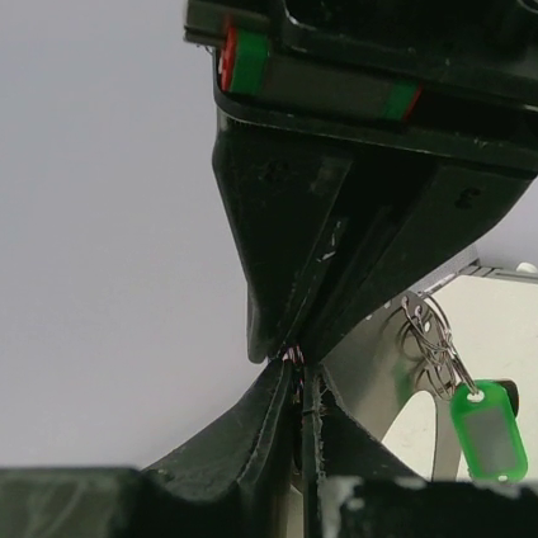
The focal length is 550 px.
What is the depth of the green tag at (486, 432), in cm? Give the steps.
True size ~ 2.1 cm
Edges: (459, 441), (516, 424)
Size in pixels = sqrt((516 - 459)**2 + (441 - 424)**2) = 59 px
Depth = focal length * true size / size in pixels = 550 * 2.1 / 59 = 19.6 cm
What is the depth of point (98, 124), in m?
0.631
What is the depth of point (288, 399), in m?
0.122
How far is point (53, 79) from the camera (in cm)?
59.8
